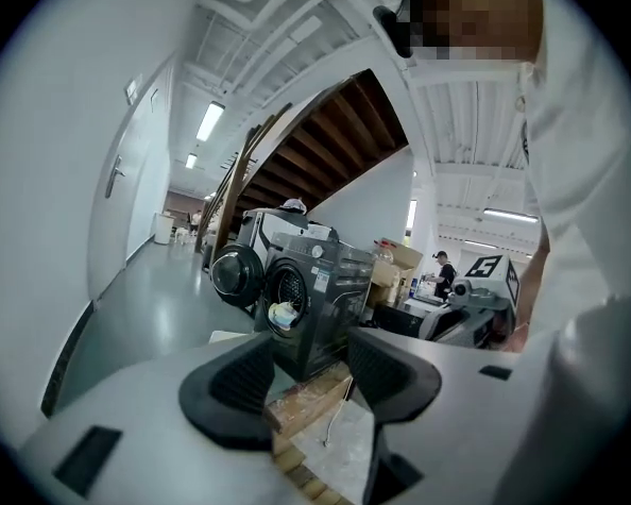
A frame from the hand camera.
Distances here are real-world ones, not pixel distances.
The estimated distance from pixel [424, 133] to pixel [364, 205] is 1.24 metres.
The segment joining pixel [435, 149] and pixel [220, 275] has a length of 3.14 metres.
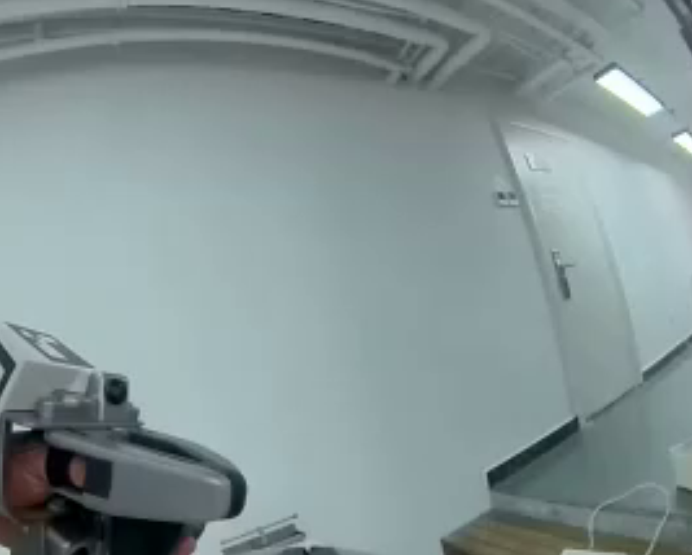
The estimated distance from pixel [317, 53] to pixel [403, 229] is 1.08 metres.
The segment joining pixel [657, 265] and pixel [226, 418] has a length of 4.30 metres.
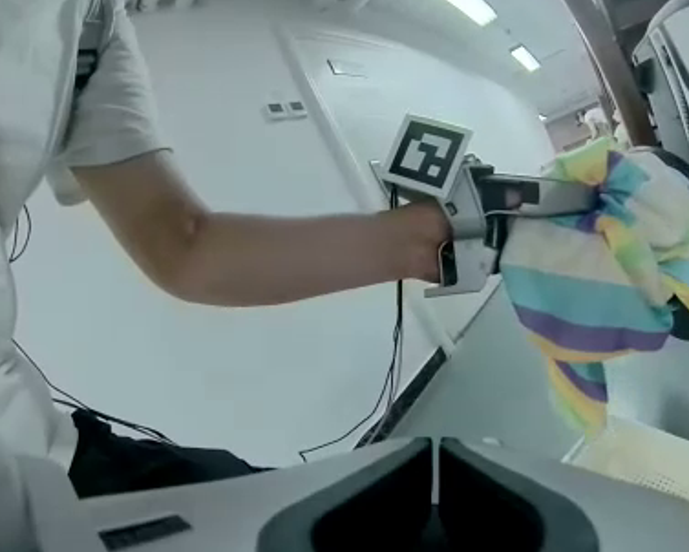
The estimated distance from pixel [624, 225] to pixel [455, 81] is 3.13 metres.
The segment joining pixel [534, 233] and pixel [315, 70] has a length of 1.72 metres.
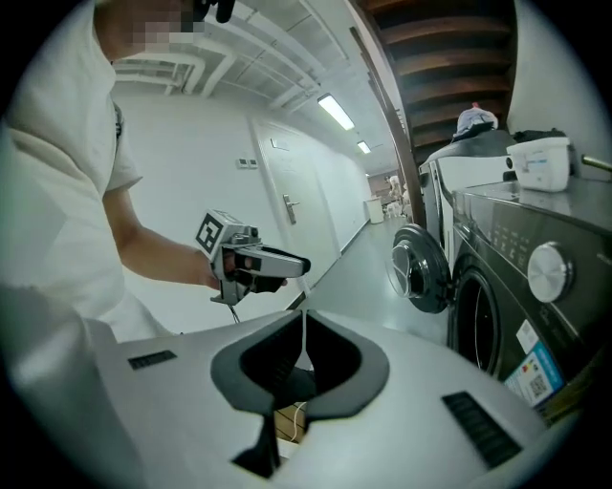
The estimated distance from pixel [188, 256] to pixel [287, 299] is 1.29 metres.
The segment joining pixel [404, 202] and pixel [289, 211] has a length of 1.76 metres.
